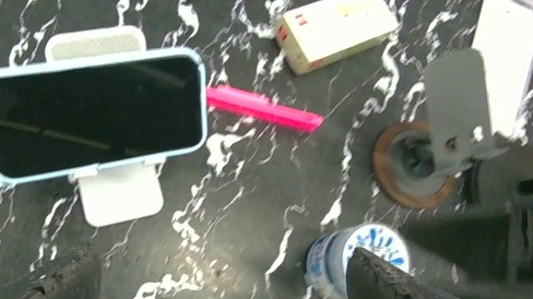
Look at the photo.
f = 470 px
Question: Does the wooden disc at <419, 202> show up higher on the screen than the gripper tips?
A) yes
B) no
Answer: A

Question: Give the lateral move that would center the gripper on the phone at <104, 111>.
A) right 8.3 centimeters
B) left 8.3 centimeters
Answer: B

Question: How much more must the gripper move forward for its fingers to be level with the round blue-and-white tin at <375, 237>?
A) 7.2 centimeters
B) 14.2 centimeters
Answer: B

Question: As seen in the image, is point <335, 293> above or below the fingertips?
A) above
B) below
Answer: B

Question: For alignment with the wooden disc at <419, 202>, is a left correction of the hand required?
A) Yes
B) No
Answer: B

